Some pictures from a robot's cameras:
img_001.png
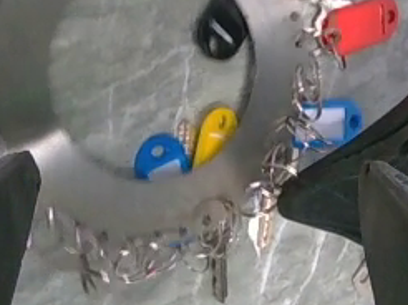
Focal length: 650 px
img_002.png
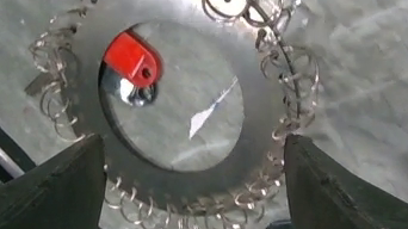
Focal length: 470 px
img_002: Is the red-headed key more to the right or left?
Left
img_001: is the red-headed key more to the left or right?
Right
